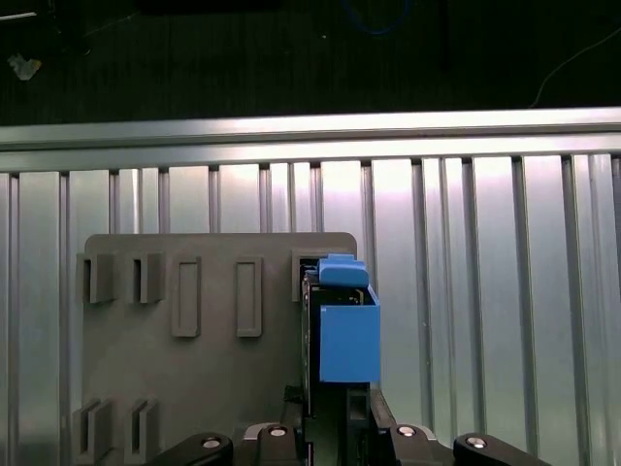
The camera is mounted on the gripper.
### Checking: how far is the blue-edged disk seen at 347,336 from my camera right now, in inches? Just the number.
4.9

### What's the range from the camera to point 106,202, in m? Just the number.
0.297

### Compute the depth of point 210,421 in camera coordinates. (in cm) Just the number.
28.5

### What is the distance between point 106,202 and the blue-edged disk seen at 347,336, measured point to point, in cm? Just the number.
25.1

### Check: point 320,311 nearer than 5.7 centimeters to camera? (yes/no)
no

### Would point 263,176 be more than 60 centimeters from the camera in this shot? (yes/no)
no

